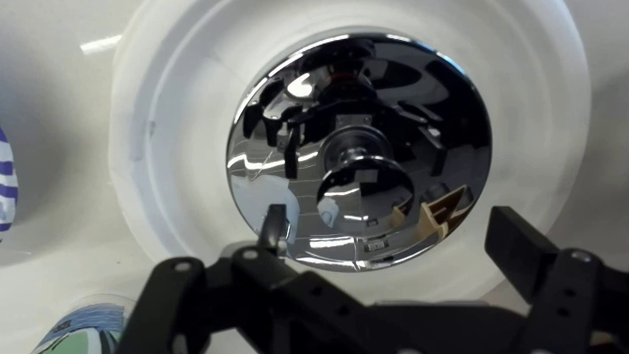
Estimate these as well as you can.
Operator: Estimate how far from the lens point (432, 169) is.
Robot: Approx. 191 millimeters.
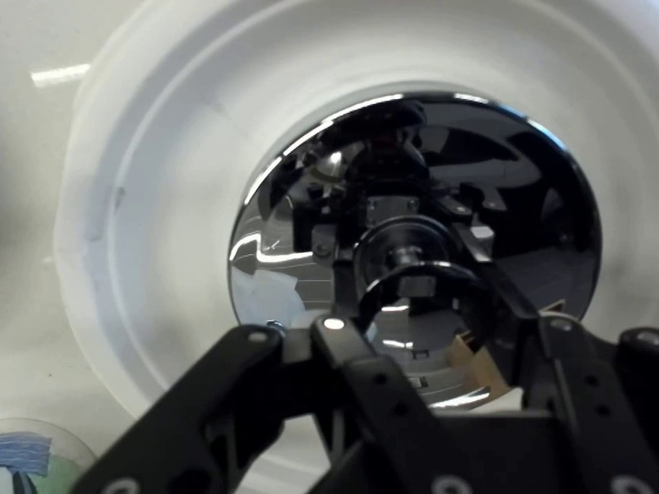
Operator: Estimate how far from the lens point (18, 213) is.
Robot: Approx. 180 millimeters.
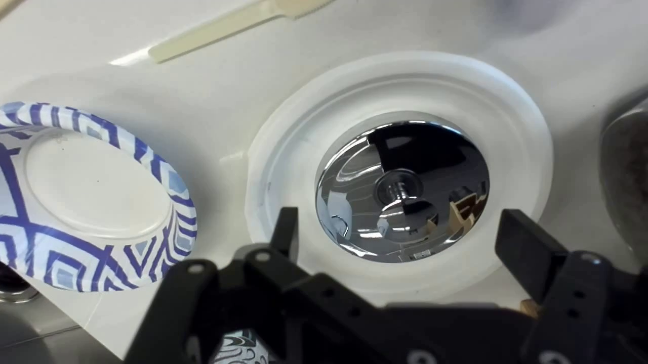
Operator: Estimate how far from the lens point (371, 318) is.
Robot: Approx. 81 millimeters.
